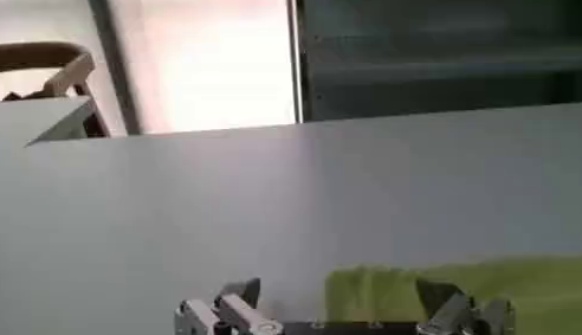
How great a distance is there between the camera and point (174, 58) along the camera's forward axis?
1597 millimetres

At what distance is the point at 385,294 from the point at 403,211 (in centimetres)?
10.3

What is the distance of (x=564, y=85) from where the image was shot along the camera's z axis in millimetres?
1313

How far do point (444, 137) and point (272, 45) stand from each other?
1.23m

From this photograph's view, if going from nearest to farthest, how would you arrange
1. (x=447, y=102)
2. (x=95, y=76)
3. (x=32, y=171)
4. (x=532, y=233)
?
(x=532, y=233)
(x=32, y=171)
(x=447, y=102)
(x=95, y=76)

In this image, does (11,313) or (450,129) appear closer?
(11,313)

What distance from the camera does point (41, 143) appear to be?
1.637 feet

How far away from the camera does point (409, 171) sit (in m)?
0.37

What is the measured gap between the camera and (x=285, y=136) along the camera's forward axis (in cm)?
46.5

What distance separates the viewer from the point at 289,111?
166.5 cm

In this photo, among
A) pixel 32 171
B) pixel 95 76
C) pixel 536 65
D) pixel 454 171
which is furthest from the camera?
pixel 95 76

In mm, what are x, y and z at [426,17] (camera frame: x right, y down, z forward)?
(461, -508, 1324)

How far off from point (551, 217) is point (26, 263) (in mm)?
390

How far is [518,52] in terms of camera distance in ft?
3.56

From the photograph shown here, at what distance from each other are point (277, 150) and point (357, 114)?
3.415 feet

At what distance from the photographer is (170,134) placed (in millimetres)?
496

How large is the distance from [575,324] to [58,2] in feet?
5.96

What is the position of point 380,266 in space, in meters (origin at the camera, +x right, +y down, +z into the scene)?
(0.059, 0.065, 0.249)

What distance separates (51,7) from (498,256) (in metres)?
1.78

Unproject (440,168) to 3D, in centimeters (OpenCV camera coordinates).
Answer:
(14.4, 0.1, 36.7)

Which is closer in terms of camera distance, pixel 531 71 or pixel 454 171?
pixel 454 171

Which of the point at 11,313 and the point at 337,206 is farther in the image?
the point at 337,206

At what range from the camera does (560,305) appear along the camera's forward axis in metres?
0.20
